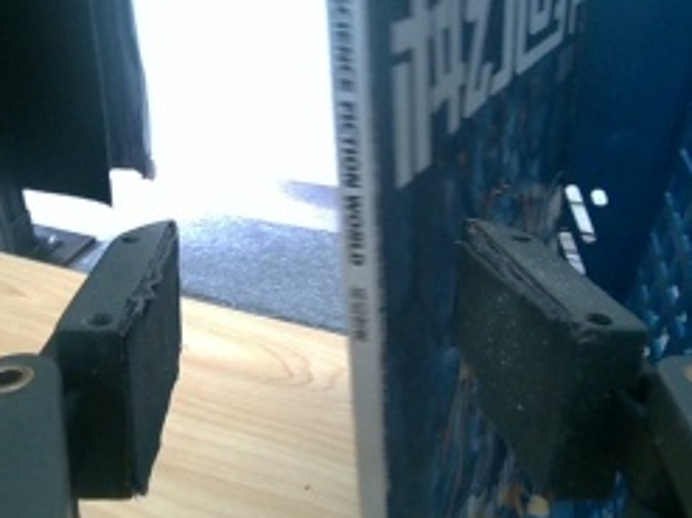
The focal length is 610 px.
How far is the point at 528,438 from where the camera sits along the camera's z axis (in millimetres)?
84

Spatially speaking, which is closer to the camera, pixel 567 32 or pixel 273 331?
pixel 567 32

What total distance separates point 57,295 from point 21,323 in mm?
36

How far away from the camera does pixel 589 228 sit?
287 millimetres

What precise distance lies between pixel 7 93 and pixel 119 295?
4.903 ft

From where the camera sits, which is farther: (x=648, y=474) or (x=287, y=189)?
(x=287, y=189)

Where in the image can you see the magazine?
[458,177]

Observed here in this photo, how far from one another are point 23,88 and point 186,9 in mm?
549

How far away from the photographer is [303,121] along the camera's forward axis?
1.75 metres

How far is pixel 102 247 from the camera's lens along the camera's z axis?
5.096 ft

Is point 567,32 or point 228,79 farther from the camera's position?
point 228,79

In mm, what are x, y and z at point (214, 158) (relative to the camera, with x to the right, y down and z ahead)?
(-419, -320, 1883)

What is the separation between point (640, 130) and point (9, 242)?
60.14 inches

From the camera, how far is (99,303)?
72mm

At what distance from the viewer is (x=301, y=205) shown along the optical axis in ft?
6.08

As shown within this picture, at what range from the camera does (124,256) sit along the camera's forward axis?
0.08 metres

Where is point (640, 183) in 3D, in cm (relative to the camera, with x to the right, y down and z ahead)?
(12.1, -3.2, 27.0)

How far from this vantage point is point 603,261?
0.956ft
